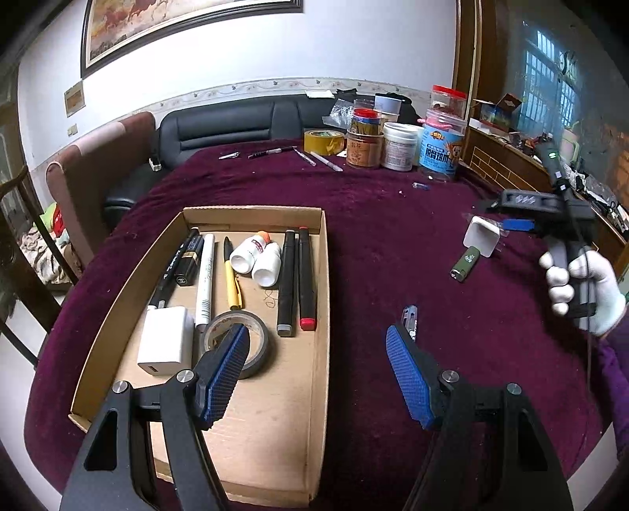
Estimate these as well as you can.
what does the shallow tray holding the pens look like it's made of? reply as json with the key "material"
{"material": "cardboard"}
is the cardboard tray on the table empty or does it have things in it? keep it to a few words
has things in it
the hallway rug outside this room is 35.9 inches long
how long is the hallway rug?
the hallway rug is 35.9 inches long.
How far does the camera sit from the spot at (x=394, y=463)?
0.128 m
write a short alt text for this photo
a robot gripper reaches over a velvet-covered table with a tray of pens, tape and small bottles, while a gloved hand holds another gripper on the right.
